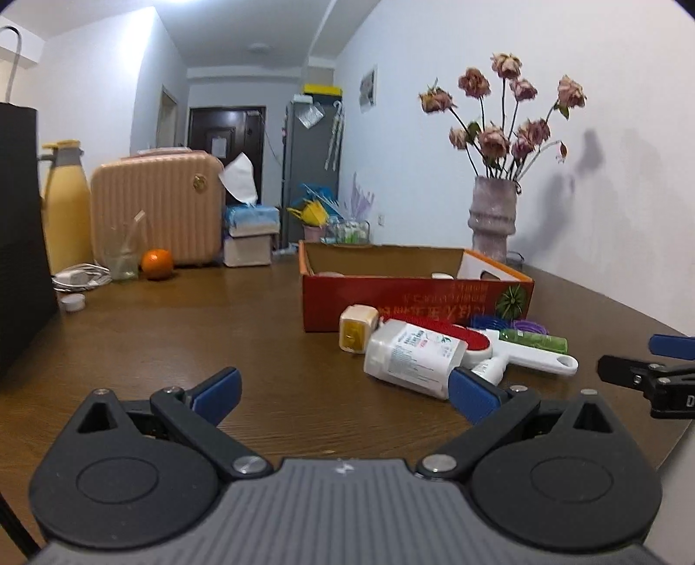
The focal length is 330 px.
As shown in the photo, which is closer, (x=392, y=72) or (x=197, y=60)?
(x=392, y=72)

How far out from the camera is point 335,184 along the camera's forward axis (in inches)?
124.52

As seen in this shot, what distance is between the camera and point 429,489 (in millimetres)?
51

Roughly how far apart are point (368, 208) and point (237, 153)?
117.17 inches

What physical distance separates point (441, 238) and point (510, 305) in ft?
3.60

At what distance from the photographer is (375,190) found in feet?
7.29

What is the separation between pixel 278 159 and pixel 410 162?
3.35 meters

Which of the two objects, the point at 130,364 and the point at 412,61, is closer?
the point at 130,364

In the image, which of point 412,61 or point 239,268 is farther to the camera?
point 412,61

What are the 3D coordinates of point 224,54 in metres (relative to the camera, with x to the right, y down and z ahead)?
(-1.567, -3.034, 3.139)

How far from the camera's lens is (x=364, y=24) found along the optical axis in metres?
2.18

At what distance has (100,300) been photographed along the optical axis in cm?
42.3

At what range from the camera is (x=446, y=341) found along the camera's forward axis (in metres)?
0.29

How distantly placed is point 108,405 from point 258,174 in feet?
16.07

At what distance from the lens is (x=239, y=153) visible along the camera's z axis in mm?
4301

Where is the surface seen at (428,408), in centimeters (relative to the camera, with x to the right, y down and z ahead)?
(6.9, 10.0, 25.6)

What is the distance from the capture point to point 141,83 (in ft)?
6.59

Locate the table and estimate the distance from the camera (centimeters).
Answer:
(196, 348), 32.5 centimeters
